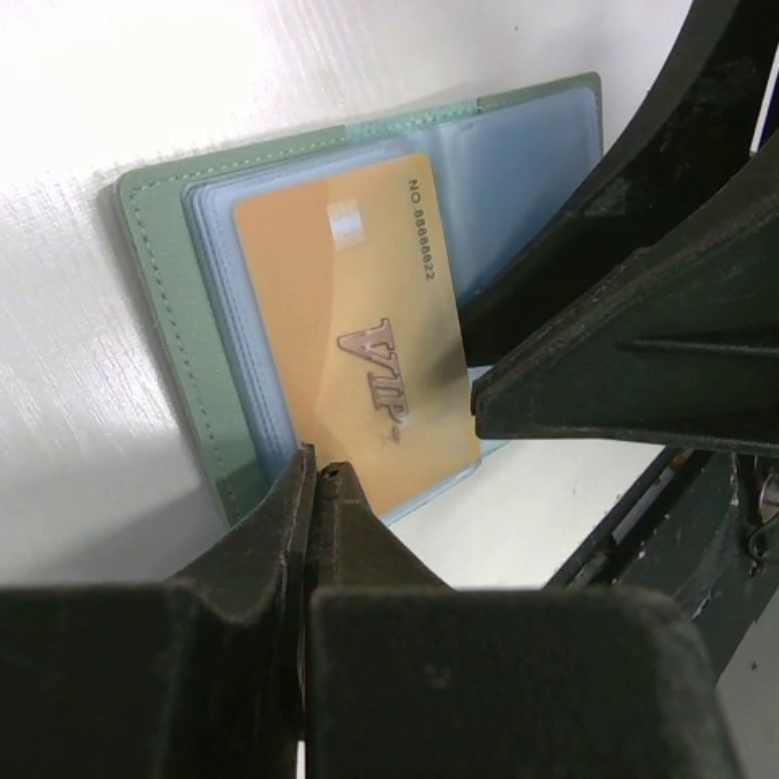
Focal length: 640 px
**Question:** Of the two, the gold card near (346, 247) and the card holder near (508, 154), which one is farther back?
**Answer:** card holder

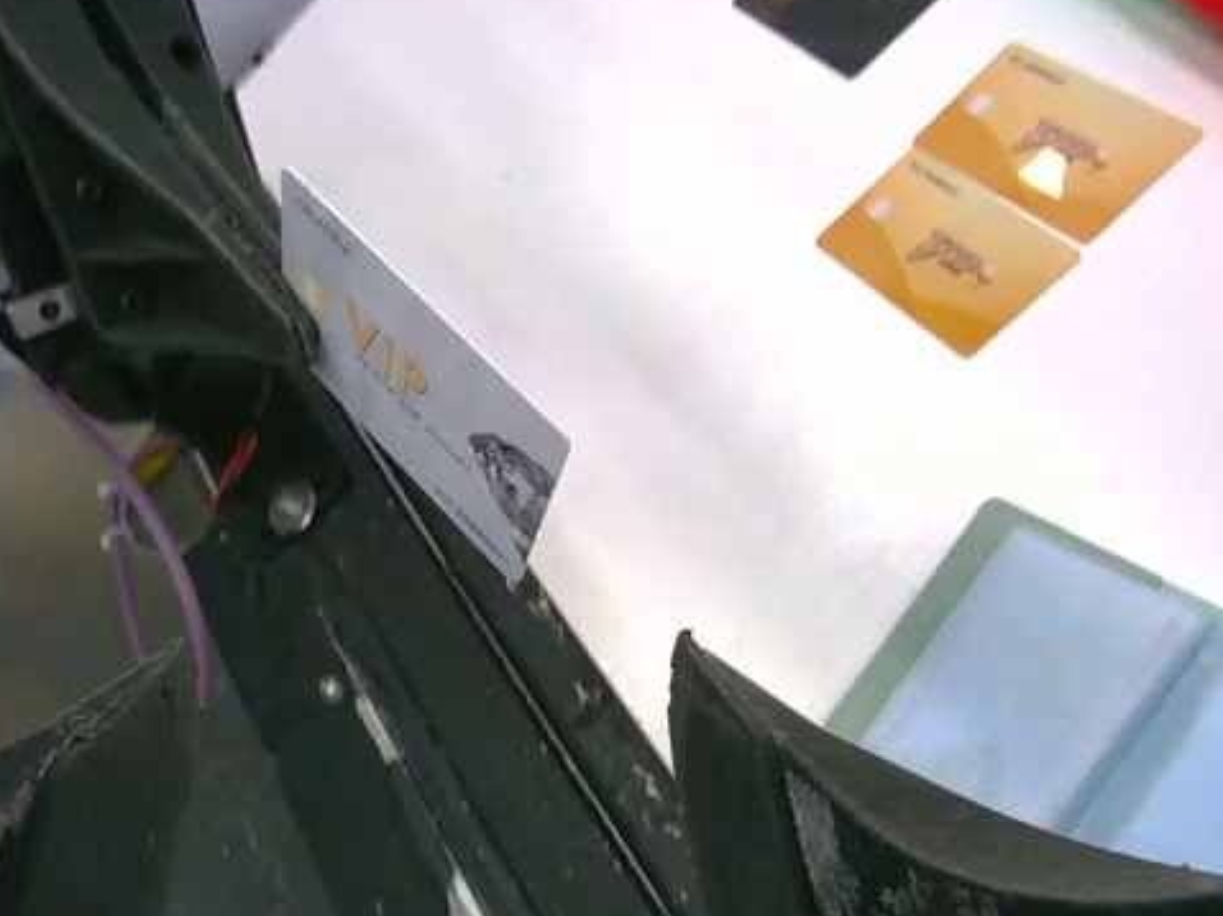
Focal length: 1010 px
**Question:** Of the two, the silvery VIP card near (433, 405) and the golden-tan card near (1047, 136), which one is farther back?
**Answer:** golden-tan card

